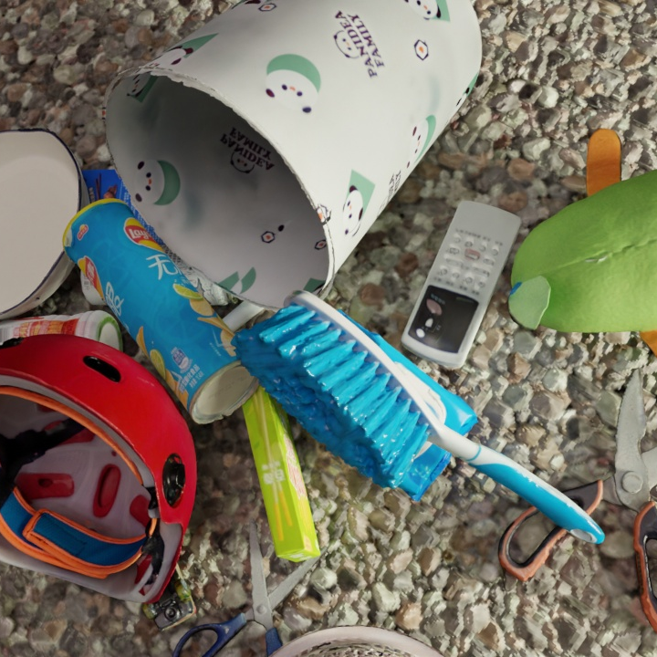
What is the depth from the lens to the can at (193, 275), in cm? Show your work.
Edge pixels: (86, 300), (236, 300)
Actual span parallel to the image plane ~ 14.3 cm
Span in the image = 236 - 86 = 150 px
Focal length ~ 840 px
Depth = focal length * actual span / span in the image = 840 * 14.3 / 150 = 80.1 cm
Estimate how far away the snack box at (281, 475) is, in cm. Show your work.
Edge pixels: (258, 388), (301, 562)
Actual span parallel to the image plane ~ 15.1 cm
Span in the image = sqrt((301 - 258)**2 + (562 - 388)**2) = 179 px
Depth = focal length * actual span / span in the image = 840 * 15.1 / 179 = 70.9 cm
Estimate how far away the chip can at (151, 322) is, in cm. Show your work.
Edge pixels: (84, 207), (237, 408)
Actual span parallel to the image plane ~ 21.2 cm
Span in the image = sqrt((237 - 84)**2 + (408 - 207)**2) = 253 px
Depth = focal length * actual span / span in the image = 840 * 21.2 / 253 = 70.4 cm
